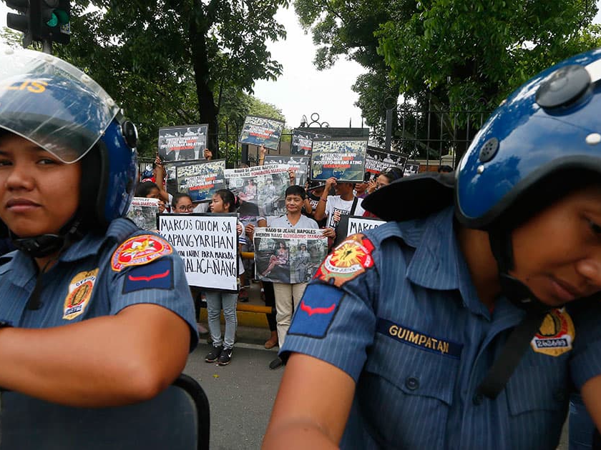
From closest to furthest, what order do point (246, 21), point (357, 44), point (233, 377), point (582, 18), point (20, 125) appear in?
point (20, 125), point (233, 377), point (582, 18), point (246, 21), point (357, 44)

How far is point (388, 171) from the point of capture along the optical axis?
6341mm

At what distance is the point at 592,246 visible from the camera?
0.91 meters

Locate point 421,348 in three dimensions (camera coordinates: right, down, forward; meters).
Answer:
(0.33, 0.33, 1.12)

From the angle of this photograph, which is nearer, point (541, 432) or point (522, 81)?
point (541, 432)

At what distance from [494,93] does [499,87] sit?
220 millimetres

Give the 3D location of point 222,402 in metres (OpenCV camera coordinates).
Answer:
(-0.73, 1.67, 3.87)

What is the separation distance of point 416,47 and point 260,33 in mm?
5201

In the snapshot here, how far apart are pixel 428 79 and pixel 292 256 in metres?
5.32

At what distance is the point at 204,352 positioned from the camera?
5.04 m

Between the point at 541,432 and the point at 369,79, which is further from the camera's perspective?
the point at 369,79

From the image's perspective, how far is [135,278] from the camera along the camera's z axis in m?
1.16

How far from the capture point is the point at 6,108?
3.71 ft

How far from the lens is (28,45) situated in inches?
204

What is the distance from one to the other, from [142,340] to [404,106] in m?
10.4

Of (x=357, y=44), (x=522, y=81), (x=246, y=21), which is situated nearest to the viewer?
(x=522, y=81)

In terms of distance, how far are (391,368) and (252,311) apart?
4.42 meters

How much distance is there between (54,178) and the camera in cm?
127

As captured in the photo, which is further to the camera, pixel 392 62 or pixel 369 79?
pixel 369 79

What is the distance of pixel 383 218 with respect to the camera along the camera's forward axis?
133cm

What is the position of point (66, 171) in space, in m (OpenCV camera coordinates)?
(-0.74, -0.17, 1.30)

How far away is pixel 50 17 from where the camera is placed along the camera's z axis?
515 centimetres

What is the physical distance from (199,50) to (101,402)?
38.9ft
